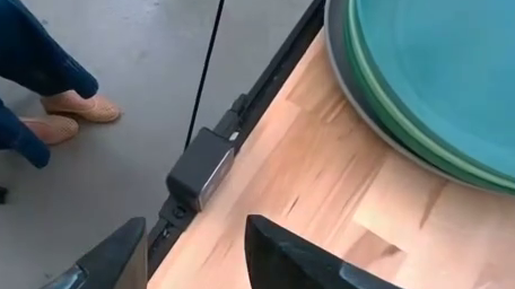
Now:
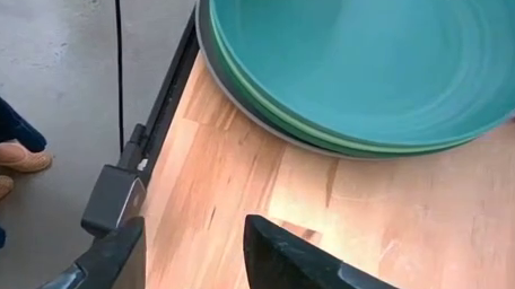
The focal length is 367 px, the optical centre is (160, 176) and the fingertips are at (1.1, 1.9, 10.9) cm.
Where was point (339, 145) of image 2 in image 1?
[452, 164]
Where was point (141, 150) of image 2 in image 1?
[238, 122]
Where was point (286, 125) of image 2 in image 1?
[399, 131]
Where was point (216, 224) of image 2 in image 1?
[295, 214]
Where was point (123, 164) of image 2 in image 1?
[219, 130]
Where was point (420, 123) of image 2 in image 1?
out of view
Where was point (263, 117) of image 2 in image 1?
[374, 115]
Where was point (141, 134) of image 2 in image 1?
[243, 105]
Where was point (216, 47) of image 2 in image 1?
[345, 26]
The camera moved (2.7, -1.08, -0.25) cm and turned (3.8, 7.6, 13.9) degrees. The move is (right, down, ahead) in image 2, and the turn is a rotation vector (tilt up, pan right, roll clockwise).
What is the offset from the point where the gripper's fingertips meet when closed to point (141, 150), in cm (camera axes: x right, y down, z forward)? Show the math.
Match in image 1: (238, 122)
Lens distortion: small
Corrected for the turn = (238, 122) rotated by (-3.8, -7.6, -13.9) degrees = (176, 136)
Parallax in x = 176 - 141 = 35 px
Pixels from centre = 176 - 160 = 16 px
Depth = (focal length · move right - pixels from centre · move ahead) / parallax = (367 · 2.7 - 16 · (-0.25)) / 35 = (990.9 - (-4)) / 35 = 994.9 / 35 = 28.4 cm
Right of the camera = (x - centre x) · depth / focal length = (141 - 160) · 28.4 / 367 = -1.5 cm
Down from the camera = (y - centre y) · depth / focal length = (150 - 176) · 28.4 / 367 = -2.0 cm
From the fingertips = (right, down, depth) - fingertips = (-1.5, -2.0, 28.4) - (1.1, 1.9, 10.9) = (-2.6, -3.9, 17.5) cm
Would closing now pinch that exact spot? no
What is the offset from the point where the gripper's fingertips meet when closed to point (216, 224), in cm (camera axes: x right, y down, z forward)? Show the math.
Match in image 1: (295, 214)
Lens distortion: small
Corrected for the turn = (295, 214) rotated by (-3.8, -7.6, -13.9) degrees = (251, 210)
Parallax in x = 251 - 216 = 35 px
Pixels from centre = 251 - 160 = 91 px
Depth = (focal length · move right - pixels from centre · move ahead) / parallax = (367 · 2.7 - 91 · (-0.25)) / 35 = (990.9 - (-22.75)) / 35 = 1013.65 / 35 = 29.0 cm
Right of the camera = (x - centre x) · depth / focal length = (216 - 160) · 29.0 / 367 = 4.4 cm
Down from the camera = (y - centre y) · depth / focal length = (224 - 176) · 29.0 / 367 = 3.8 cm
From the fingertips = (right, down, depth) - fingertips = (4.4, 3.8, 29.0) - (1.1, 1.9, 10.9) = (3.3, 1.9, 18.1) cm
Would closing now pinch that exact spot? no
